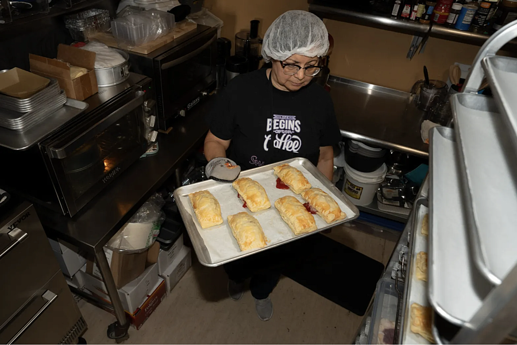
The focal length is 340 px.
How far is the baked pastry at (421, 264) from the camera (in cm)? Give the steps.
Edges: (421, 251), (421, 280)
Physical span ≈ 9.8 cm
Span in the image = 280 - 251 = 29 px
Distance from the camera = focal length × physical span / span in the image = 340 × 9.8 / 29 = 114.9 cm
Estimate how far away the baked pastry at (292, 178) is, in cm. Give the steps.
Edges: (280, 165), (303, 191)
Physical span ≈ 16.8 cm
Span in the image = √((303 - 280)² + (191 - 165)²) = 35 px
Distance from the camera = focal length × physical span / span in the image = 340 × 16.8 / 35 = 163.2 cm
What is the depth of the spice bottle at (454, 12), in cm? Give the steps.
Edges: (458, 2), (450, 25)
Physical span ≈ 15.3 cm
Span in the image = √((458 - 450)² + (25 - 2)²) = 24 px
Distance from the camera = focal length × physical span / span in the image = 340 × 15.3 / 24 = 216.8 cm
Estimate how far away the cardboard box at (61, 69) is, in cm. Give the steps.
Edges: (30, 71), (95, 71)
Physical span ≈ 27.5 cm
Span in the image = 95 - 30 = 65 px
Distance from the camera = focal length × physical span / span in the image = 340 × 27.5 / 65 = 143.8 cm
